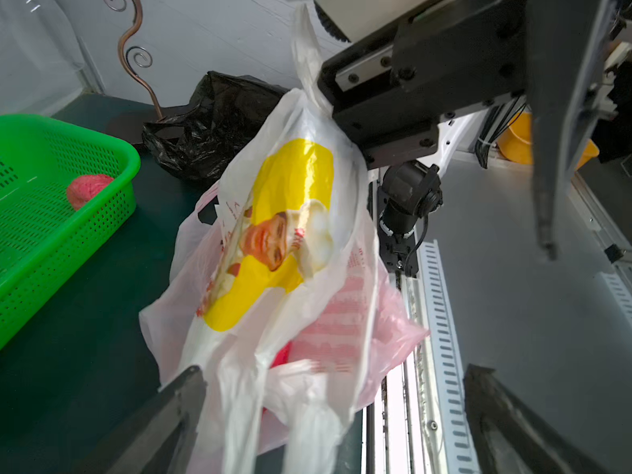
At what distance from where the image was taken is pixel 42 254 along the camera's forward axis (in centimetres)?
33.2

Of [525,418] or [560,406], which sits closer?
[525,418]

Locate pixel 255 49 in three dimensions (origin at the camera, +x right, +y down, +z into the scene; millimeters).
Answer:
(-134, -396, 609)

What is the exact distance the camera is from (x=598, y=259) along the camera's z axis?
0.525 metres

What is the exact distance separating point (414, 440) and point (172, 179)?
565 mm

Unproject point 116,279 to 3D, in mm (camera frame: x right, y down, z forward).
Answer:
(-286, 58, 416)

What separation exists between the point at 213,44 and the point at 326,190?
663 mm

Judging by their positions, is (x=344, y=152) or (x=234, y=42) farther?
(x=234, y=42)

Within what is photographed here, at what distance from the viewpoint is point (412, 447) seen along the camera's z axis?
0.323 meters

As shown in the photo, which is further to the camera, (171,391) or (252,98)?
(252,98)

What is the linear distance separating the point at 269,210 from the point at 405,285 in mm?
378

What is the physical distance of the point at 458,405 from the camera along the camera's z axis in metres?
0.351

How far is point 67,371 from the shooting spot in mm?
345

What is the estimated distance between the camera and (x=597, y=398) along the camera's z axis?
366mm

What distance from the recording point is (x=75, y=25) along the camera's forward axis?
63.4 centimetres

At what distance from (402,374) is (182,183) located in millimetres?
497

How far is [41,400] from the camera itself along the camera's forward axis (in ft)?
1.074

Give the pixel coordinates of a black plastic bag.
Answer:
(213, 118)
